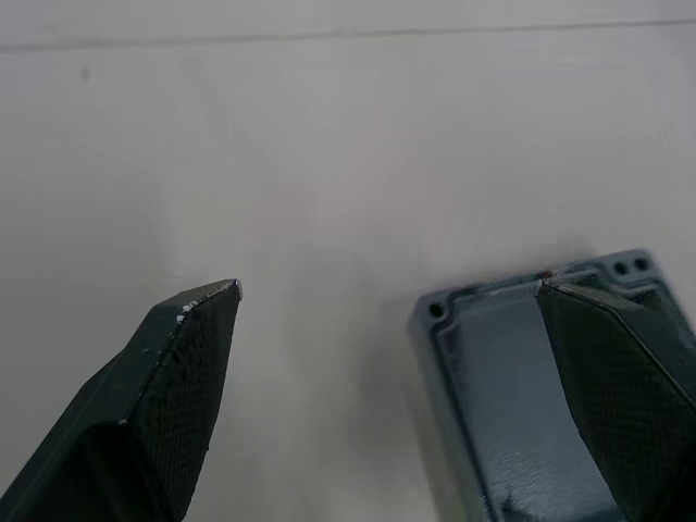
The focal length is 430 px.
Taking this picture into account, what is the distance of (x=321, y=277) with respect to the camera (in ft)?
0.43

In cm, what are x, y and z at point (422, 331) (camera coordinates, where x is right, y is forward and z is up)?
(2.1, 12.0, -2.0)

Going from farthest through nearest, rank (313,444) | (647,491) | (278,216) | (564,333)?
(278,216), (313,444), (564,333), (647,491)

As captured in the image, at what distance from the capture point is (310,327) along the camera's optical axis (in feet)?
0.41

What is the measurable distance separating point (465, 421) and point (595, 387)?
0.04 metres

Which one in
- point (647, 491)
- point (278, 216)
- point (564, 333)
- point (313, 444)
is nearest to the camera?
point (647, 491)

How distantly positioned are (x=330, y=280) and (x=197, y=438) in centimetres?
6.8

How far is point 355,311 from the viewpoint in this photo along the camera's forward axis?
0.13 m

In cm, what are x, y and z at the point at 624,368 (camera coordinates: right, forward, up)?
(4.3, 6.6, -1.7)

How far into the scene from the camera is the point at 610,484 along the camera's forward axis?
7.2 cm

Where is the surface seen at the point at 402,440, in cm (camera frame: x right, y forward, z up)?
(1.5, 11.5, -4.8)

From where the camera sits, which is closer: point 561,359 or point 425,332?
point 561,359

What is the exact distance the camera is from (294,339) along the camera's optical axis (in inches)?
4.81

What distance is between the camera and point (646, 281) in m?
0.13

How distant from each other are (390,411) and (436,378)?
0.051ft

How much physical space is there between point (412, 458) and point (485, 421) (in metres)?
0.02

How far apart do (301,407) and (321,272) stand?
0.04 m

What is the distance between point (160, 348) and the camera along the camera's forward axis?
6.3cm

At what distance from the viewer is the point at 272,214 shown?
0.453 feet

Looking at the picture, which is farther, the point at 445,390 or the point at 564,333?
the point at 445,390

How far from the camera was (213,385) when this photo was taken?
0.08 m

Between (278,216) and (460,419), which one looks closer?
(460,419)

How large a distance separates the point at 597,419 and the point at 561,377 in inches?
0.67
